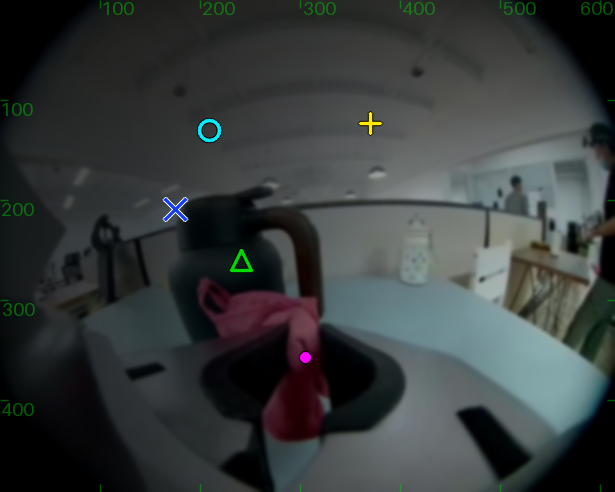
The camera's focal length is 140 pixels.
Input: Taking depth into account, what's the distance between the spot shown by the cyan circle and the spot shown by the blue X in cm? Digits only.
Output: 350.1
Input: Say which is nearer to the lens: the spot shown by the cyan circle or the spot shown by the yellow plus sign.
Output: spot shown by the cyan circle
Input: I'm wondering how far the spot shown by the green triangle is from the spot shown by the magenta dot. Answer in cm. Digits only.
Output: 9.2
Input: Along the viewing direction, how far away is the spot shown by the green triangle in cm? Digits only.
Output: 11.9
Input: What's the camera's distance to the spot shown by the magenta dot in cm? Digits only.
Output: 9.1
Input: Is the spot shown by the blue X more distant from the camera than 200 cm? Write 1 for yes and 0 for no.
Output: 1
